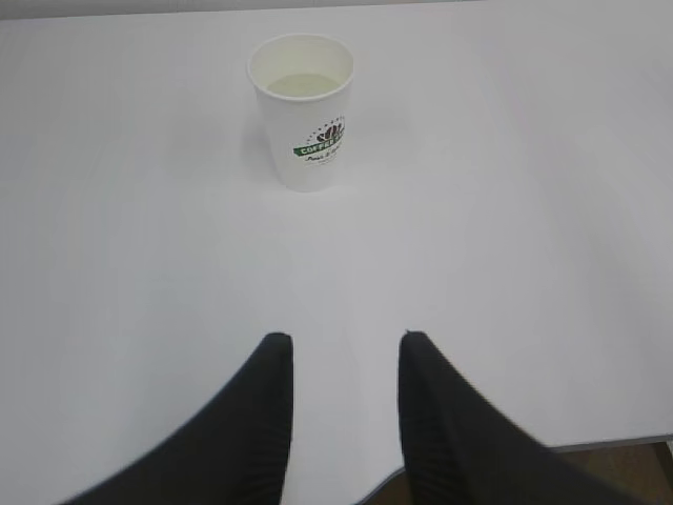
[request] quick q: the paper cup located at x=304, y=112 under 55 centimetres from the cam?
[reply] Yes
[request] Measure how far the paper cup located at x=304, y=112 and the spot at x=290, y=24 are from each other. Round it. Write numbers in words.
[reply] Thirty-one centimetres
[request] Estimate depth: the spot at x=129, y=308. Round it. Write numbers in words.
[reply] Forty centimetres
[request] Depth of the spot at x=494, y=361 from the viewer? Round it. Write numbers in words.
[reply] Thirty-seven centimetres
[request] What distance separates the spot at x=584, y=186 from the camera? Round it. Write numbers in words.
[reply] Forty-eight centimetres
[request] Is the spot at x=549, y=326 less than 26 centimetres from the camera?
[reply] No
[request] Looking at this photo, would you say the spot at x=409, y=429 is nearer to the camera than the spot at x=46, y=179?
[reply] Yes
[request] quick q: the spot at x=290, y=24 under 38 centimetres from the cam?
[reply] No
